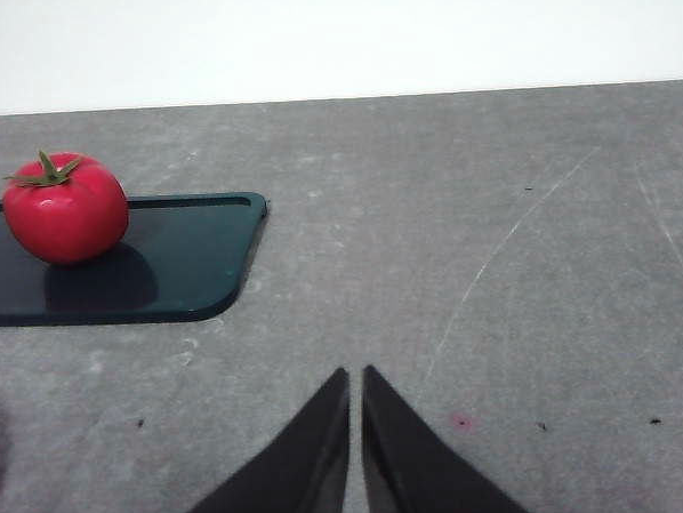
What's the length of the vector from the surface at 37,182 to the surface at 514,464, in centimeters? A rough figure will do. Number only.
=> 34
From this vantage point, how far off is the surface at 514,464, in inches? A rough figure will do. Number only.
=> 9
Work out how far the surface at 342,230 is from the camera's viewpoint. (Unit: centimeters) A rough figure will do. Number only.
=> 40
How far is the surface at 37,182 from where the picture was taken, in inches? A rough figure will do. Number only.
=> 14
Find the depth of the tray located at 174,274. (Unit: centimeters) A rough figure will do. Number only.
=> 36
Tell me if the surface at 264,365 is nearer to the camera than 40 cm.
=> Yes.
